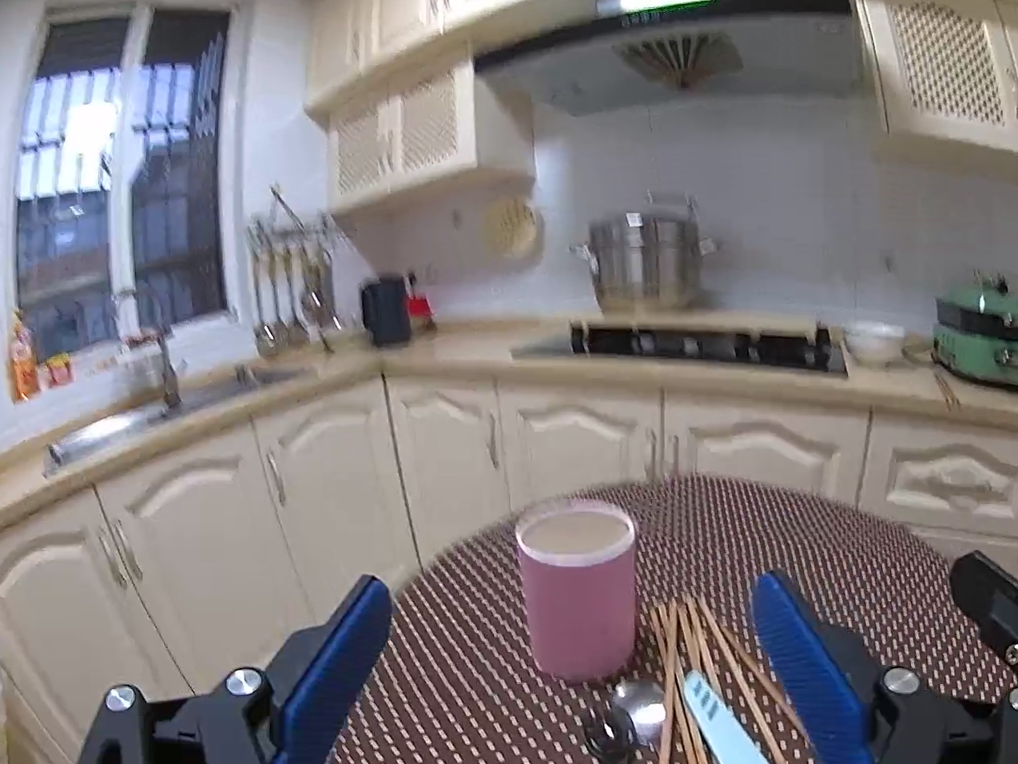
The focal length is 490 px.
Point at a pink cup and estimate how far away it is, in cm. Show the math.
Position in the image: (594, 626)
Edge pixels: (524, 597), (635, 582)
Size in the image = √((635 − 524)² + (597 − 582)²) = 112 px
Real size ≈ 7.5 cm
Distance = focal length × real size / size in the image = 490 × 7.5 / 112 = 32.8 cm
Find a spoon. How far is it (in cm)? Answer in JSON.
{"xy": [638, 698], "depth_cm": 29.2}
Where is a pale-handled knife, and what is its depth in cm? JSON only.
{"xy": [736, 752], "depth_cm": 23.9}
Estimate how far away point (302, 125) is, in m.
1.36
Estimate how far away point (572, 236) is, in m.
1.50
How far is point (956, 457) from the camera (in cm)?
67.9
